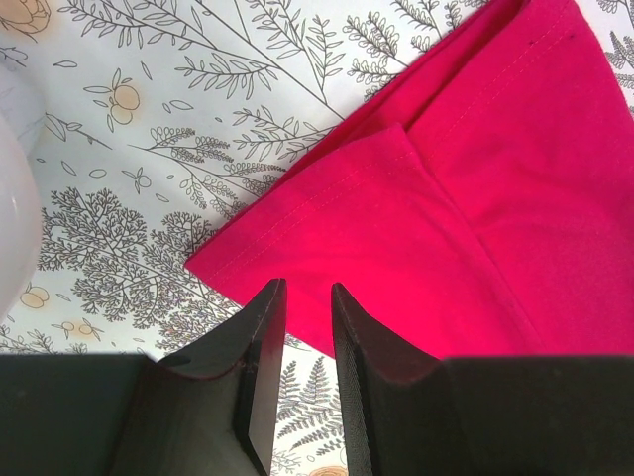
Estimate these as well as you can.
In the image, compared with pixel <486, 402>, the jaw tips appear higher.
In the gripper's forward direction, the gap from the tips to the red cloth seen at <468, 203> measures 58 millimetres.
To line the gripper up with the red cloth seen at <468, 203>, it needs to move 81 millimetres to the right.
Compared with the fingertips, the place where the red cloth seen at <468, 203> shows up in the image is higher.
